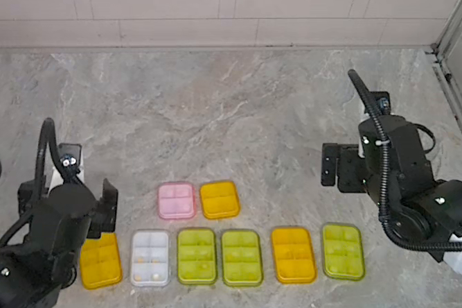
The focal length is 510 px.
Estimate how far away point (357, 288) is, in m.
0.868
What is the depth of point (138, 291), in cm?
85.9
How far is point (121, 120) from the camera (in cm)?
109.9
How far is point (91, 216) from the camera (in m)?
0.599
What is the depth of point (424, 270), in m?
0.886
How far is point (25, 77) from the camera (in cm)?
117.1
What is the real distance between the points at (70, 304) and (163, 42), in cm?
64.7
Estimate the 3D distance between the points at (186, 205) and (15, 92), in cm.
47.6
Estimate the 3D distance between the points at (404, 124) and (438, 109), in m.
0.588
